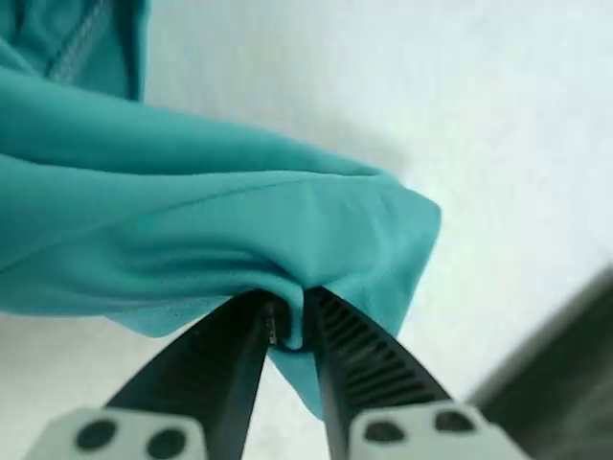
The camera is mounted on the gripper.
Input: Check which of the point at x=452, y=181 and the teal shirt at pixel x=192, y=220 is farther from the camera.
Output: That would be the point at x=452, y=181.
Input: What depth does the camera see the point at x=165, y=325 at? Roughly is fine.
Output: The depth is 6 inches.
Input: How far is the teal shirt at pixel x=192, y=220 from the point at x=452, y=181? Roughly is fine.
Output: 4 inches
Input: From where this photo was taken, how far away is the point at x=382, y=370? Roughly is fine.
Output: That's 4 inches.
Input: Which is nearer to the camera, would you say: the point at x=544, y=254 or the point at x=495, y=39?
Output: Closer: the point at x=495, y=39
Input: Distance of the point at x=528, y=198 from the lens? Roughly is fine.
Output: That's 6 inches.
Input: At what distance from the camera does the point at x=426, y=240 appear? Roughly is fine.
Output: 6 inches.
